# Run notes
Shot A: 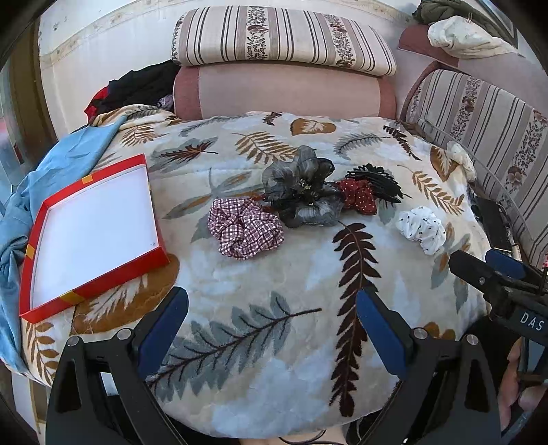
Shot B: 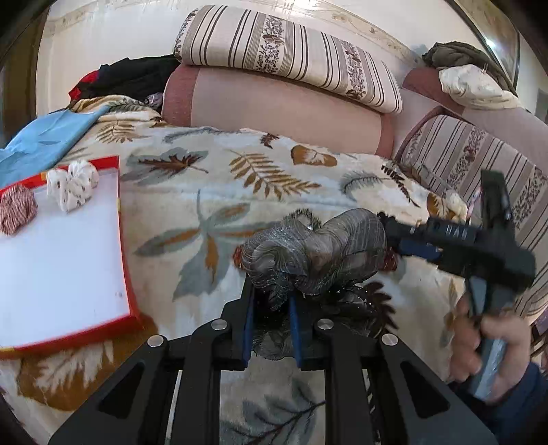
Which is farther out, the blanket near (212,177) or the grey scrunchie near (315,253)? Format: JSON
{"estimate": "blanket"}
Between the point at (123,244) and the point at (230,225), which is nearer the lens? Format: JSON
{"estimate": "point at (123,244)"}
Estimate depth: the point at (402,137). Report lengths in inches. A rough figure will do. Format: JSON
{"estimate_in": 26}
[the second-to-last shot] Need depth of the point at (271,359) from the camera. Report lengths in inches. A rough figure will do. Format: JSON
{"estimate_in": 6}
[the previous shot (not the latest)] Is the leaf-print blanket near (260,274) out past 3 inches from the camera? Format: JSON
{"estimate": true}
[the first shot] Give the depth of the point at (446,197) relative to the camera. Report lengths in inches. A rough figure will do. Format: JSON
{"estimate_in": 13}
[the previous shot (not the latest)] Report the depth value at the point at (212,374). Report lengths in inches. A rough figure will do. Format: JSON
{"estimate_in": 6}
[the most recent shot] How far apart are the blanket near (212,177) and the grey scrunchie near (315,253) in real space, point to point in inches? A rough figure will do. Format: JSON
{"estimate_in": 10}
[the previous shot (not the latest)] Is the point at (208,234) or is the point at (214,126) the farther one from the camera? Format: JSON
{"estimate": "point at (214,126)"}
